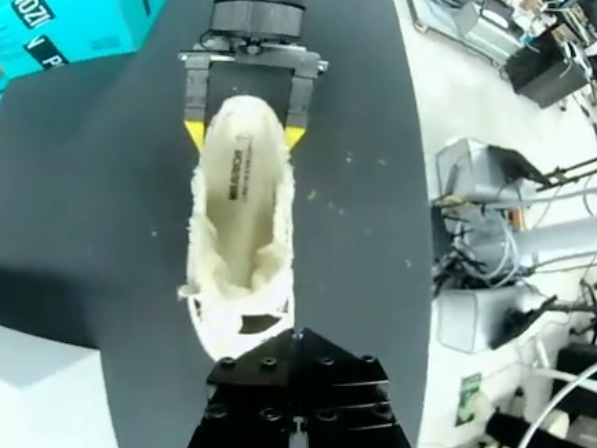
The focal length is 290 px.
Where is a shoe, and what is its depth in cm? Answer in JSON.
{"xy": [237, 255], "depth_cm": 27.4}
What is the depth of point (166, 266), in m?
0.27
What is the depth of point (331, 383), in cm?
7.7
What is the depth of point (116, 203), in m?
0.27
